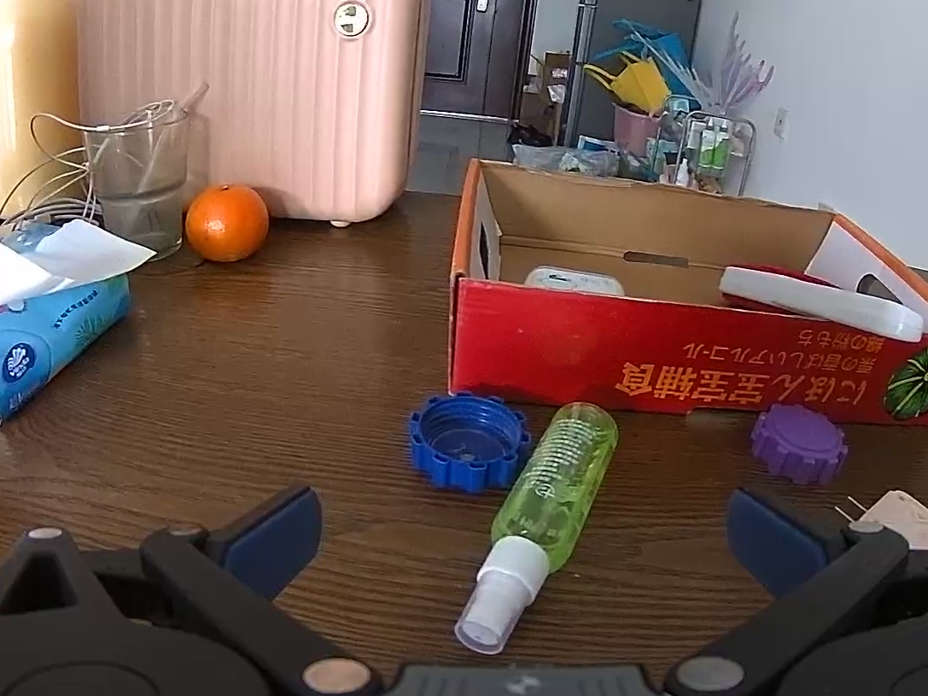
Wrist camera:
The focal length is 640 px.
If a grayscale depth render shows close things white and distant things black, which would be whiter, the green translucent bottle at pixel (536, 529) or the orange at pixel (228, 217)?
The green translucent bottle.
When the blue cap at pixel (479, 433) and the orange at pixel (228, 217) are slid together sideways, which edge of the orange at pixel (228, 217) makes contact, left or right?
Right.
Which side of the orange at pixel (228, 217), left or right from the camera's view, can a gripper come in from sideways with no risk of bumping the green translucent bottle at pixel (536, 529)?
Left.
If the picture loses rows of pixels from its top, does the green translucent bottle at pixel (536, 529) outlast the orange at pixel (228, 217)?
Yes.
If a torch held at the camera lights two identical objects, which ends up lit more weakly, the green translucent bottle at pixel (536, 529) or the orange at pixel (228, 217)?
The orange.
